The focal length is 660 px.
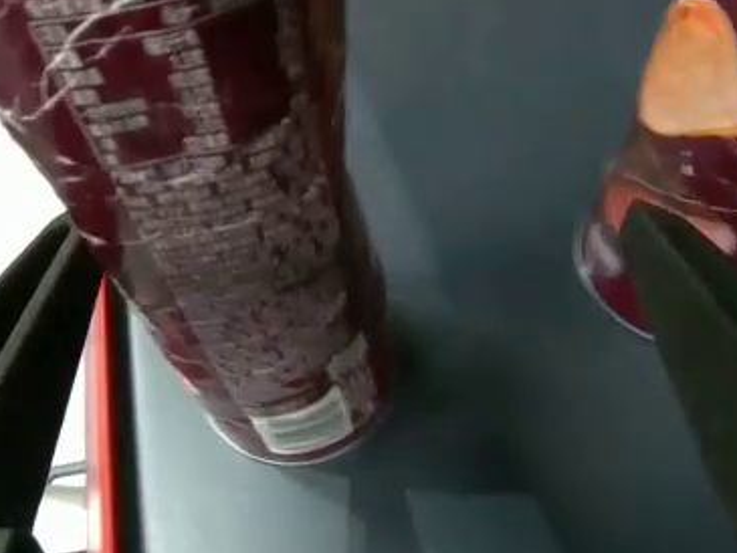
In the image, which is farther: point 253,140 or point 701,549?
point 701,549

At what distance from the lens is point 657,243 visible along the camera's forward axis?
11.4 centimetres

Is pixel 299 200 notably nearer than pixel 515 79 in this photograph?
Yes

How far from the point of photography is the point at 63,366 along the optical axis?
0.328 ft

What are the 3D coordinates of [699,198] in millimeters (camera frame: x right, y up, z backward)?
(81, 19, -169)

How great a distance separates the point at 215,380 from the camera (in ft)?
0.481

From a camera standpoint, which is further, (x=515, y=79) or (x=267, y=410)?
(x=515, y=79)

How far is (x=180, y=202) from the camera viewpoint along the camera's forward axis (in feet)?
0.303

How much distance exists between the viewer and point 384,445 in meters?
0.215

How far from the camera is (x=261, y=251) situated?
0.107 metres

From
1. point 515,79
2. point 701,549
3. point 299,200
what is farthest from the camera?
point 515,79

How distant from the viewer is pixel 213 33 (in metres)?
0.072

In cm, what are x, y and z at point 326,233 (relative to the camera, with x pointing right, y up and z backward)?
(-0.8, 0.8, -11.5)

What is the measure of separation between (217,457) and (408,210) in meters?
0.111

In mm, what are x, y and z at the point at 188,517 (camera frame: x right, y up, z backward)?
(-56, -75, -206)

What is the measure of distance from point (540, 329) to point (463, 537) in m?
0.070

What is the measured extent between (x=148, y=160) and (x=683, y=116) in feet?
0.437

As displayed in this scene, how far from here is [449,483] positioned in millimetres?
208

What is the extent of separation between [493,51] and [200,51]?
0.241 m

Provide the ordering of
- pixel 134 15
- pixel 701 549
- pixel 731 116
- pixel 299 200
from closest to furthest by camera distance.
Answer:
pixel 134 15, pixel 299 200, pixel 731 116, pixel 701 549

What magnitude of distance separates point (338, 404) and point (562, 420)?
7.9 centimetres

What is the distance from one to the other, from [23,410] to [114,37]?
51 millimetres

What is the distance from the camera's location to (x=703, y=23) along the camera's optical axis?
15.2 cm
